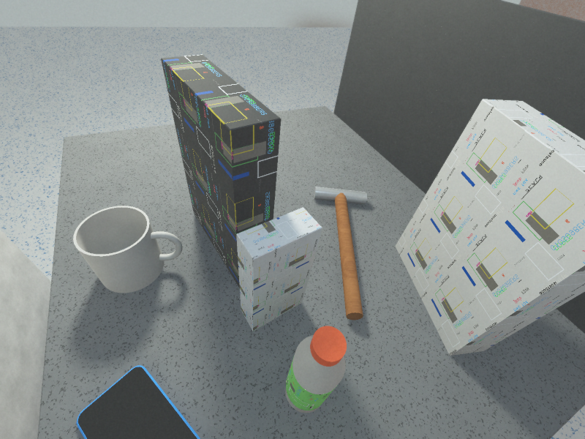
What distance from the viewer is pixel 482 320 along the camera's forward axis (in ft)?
1.122

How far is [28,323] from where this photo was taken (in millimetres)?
764

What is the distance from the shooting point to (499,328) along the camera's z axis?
337mm

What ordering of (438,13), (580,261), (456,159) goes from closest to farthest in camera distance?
(580,261) < (456,159) < (438,13)

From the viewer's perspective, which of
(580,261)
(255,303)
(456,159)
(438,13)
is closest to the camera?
(580,261)

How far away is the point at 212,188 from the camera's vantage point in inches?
14.20

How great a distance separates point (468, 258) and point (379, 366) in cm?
18.5

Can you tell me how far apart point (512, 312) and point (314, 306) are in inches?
9.61

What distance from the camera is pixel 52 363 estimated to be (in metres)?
0.344

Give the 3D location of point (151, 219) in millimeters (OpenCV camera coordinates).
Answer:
(-262, -1, 518)

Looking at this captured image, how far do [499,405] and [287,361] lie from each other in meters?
0.280

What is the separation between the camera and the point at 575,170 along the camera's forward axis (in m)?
0.242

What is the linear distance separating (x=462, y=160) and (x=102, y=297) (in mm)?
534

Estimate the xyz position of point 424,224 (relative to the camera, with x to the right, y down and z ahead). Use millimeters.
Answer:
(210, 9, 446)

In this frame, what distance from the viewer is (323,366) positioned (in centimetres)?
24.6

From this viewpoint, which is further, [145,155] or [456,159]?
[145,155]

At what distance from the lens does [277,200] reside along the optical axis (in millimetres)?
590

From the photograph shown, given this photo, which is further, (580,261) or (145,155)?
(145,155)

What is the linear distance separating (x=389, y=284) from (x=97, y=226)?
0.463 m

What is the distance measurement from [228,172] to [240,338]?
236 mm

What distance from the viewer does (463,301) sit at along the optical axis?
0.372 m

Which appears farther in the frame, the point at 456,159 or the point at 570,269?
the point at 456,159

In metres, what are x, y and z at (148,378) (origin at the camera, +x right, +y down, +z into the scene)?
(-0.173, 0.191, 0.336)
